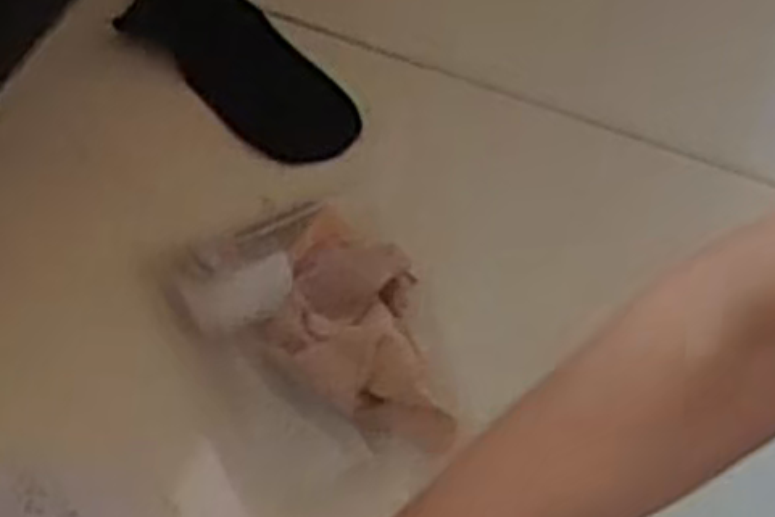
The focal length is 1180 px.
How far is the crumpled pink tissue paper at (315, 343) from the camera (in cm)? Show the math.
Edge pixels: (175, 260), (457, 439)
Real size ~ 18.0 cm
Size in the image = sqrt((457 - 175)**2 + (439 - 260)**2) = 334 px
Distance from the camera = focal length * real size / size in the image = 1180 * 18.0 / 334 = 63.6 cm
